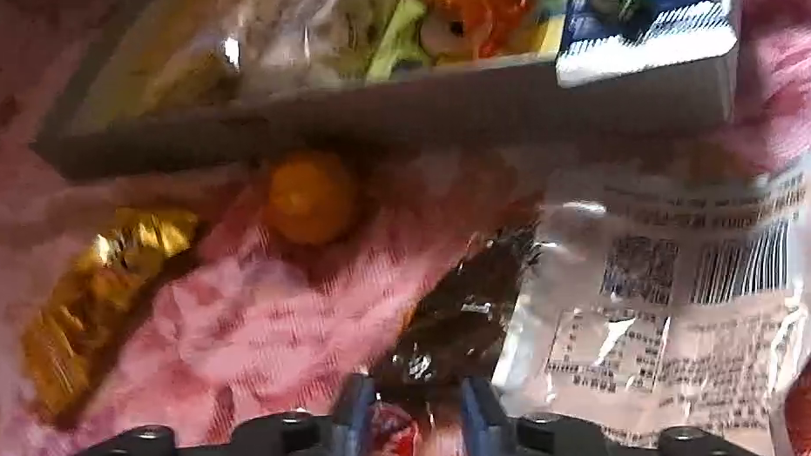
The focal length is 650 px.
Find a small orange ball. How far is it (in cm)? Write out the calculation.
Position in the image: (314, 194)
Edge pixels: (311, 151), (311, 244)
Size in pixels = 244 - 151 = 93 px
True size ~ 3.3 cm
Depth = focal length * true size / size in pixels = 650 * 3.3 / 93 = 23.1 cm
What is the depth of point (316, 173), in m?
0.226
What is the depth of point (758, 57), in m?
0.202
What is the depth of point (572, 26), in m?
0.170
